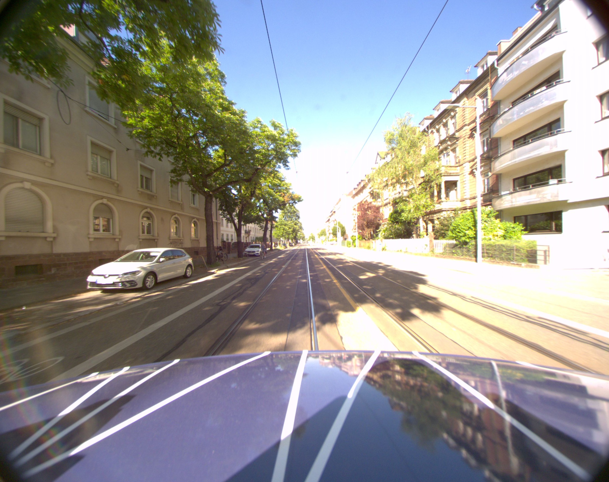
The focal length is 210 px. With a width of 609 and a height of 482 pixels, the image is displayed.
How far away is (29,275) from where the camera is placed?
26.7 feet

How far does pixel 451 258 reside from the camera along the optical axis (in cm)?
1444

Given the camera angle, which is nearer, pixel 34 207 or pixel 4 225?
pixel 4 225

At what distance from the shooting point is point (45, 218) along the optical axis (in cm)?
854

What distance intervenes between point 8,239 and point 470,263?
2087cm

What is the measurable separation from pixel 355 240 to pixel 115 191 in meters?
36.3

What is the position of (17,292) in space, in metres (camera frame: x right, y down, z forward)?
(-10.02, 1.71, 7.44)

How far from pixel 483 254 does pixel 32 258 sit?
20855mm

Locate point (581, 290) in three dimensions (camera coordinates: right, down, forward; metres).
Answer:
(8.27, 1.39, 6.40)

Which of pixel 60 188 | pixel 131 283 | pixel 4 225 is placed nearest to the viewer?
pixel 131 283

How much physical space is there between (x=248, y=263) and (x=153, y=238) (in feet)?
22.5

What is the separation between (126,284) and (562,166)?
2271 cm

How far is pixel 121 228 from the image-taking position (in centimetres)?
1206

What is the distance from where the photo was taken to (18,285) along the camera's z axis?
25.1 ft

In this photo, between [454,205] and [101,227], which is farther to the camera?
[454,205]

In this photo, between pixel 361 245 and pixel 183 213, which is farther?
pixel 361 245

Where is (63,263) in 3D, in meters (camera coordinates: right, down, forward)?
(-10.33, 0.85, 9.12)

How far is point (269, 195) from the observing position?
27.3 metres

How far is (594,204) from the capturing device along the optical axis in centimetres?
1150

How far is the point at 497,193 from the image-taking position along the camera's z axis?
17.4m

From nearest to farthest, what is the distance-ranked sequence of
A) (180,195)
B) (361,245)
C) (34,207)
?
(34,207) < (180,195) < (361,245)

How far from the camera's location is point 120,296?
7201 millimetres

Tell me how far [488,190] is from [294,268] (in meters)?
18.5
